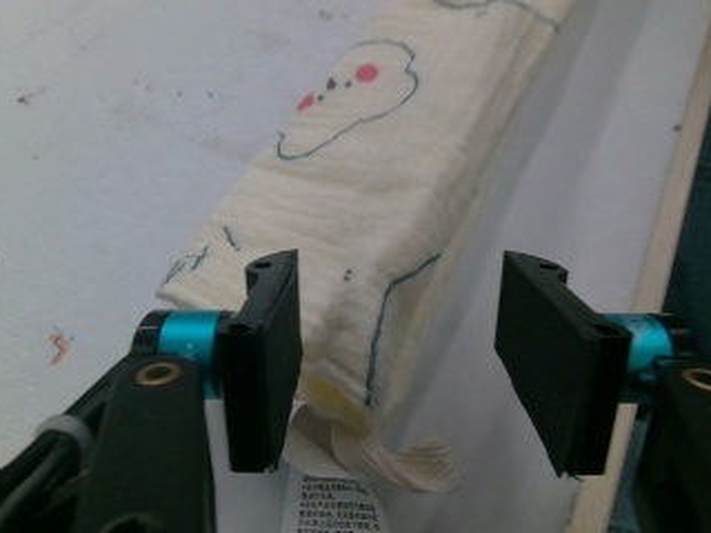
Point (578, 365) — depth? 7.2 centimetres
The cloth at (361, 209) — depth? 13.8 centimetres
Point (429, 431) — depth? 12.6 centimetres
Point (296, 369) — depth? 9.3 centimetres
